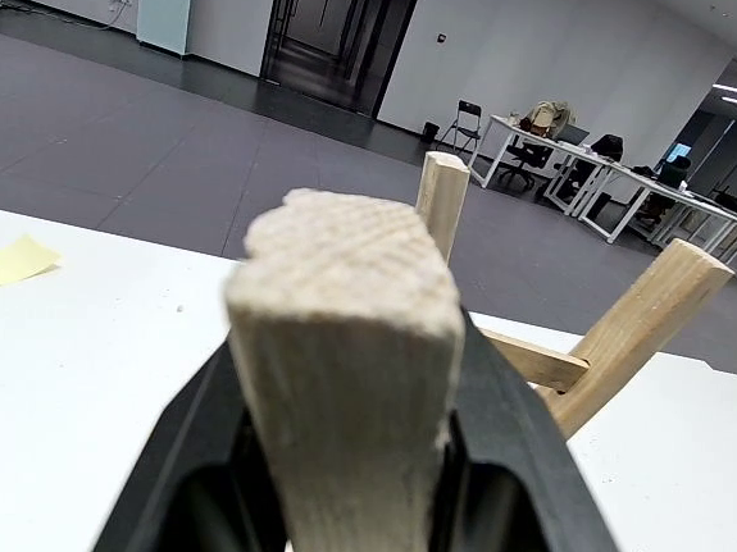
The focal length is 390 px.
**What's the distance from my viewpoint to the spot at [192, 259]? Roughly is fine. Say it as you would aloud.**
forty-five centimetres

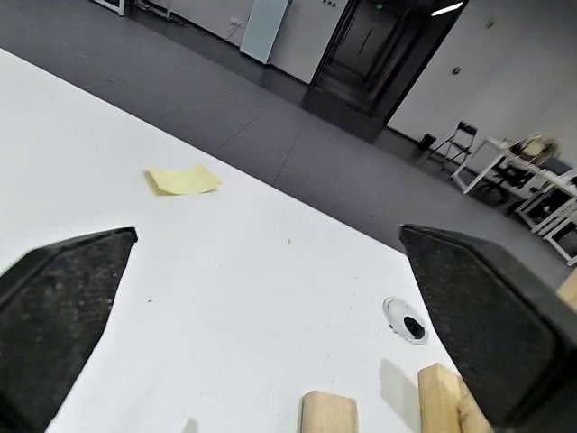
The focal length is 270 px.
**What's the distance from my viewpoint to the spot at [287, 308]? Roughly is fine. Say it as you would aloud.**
twenty-seven centimetres

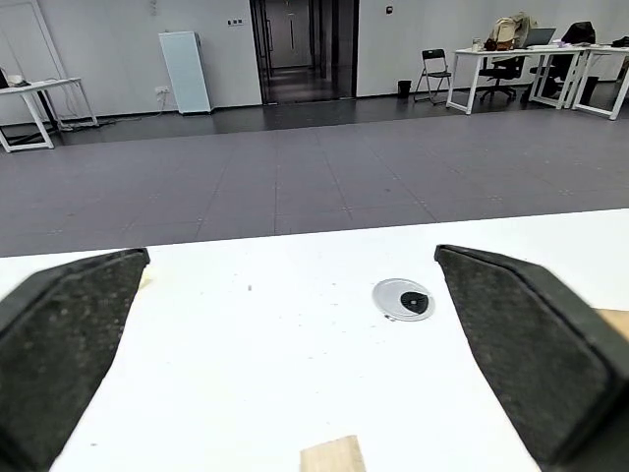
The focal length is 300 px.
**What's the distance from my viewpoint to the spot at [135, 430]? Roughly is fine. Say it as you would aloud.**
twenty-three centimetres

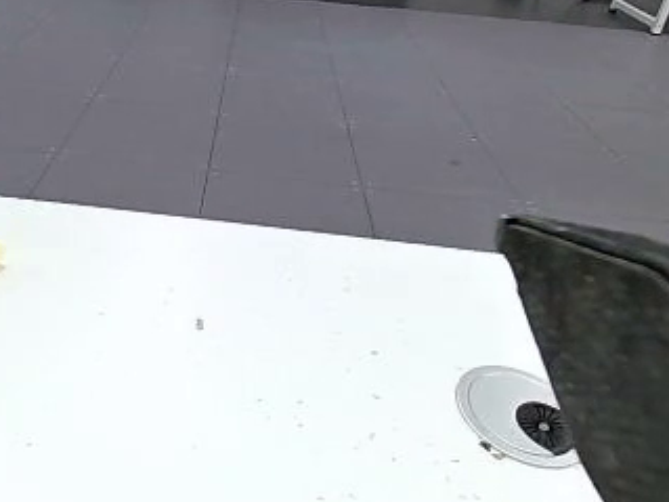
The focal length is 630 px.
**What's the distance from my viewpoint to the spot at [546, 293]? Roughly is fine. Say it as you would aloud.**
nine centimetres

